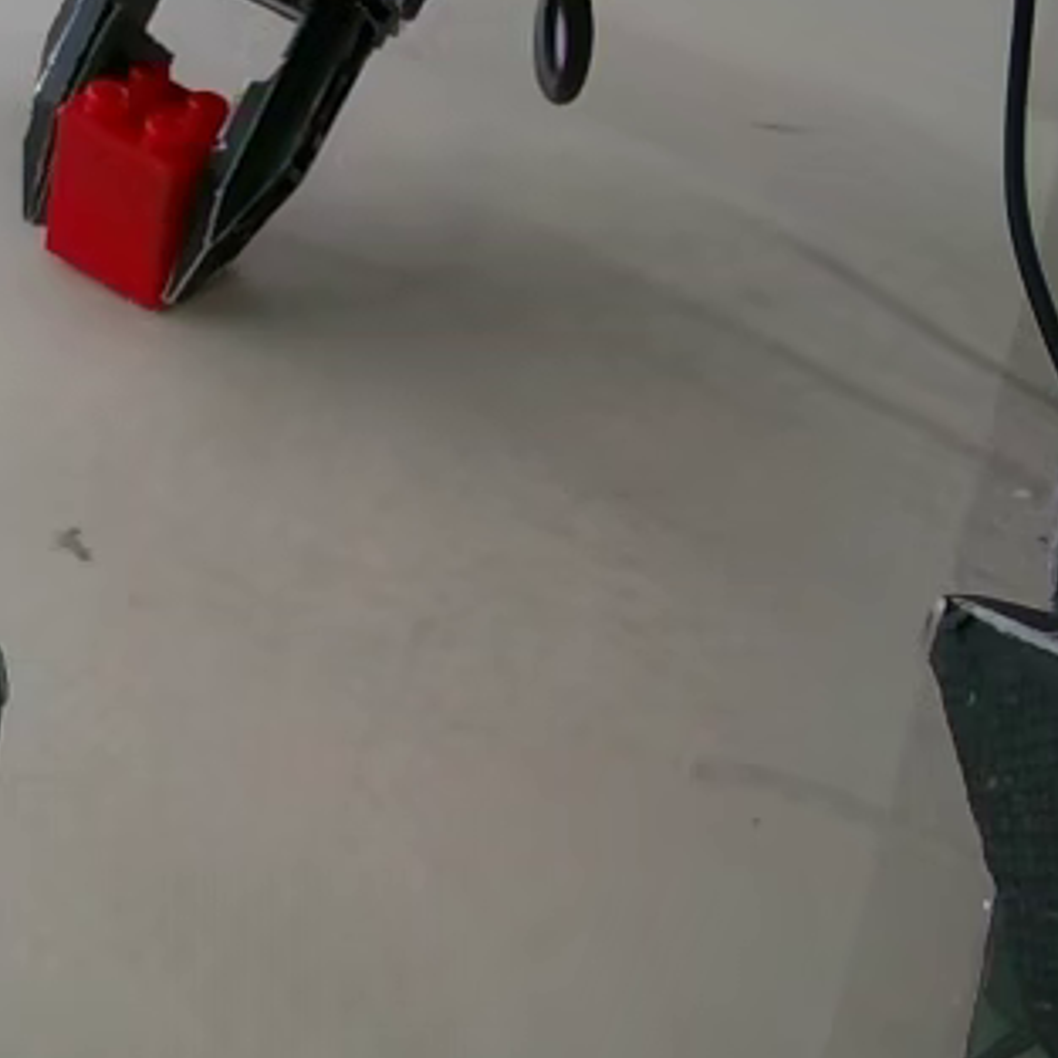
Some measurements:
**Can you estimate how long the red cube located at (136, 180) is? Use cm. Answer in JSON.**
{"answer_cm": 4.8}

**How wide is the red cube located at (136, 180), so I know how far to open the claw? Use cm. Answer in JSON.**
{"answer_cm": 3.3}

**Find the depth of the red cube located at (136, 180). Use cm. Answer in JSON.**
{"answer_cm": 28.4}

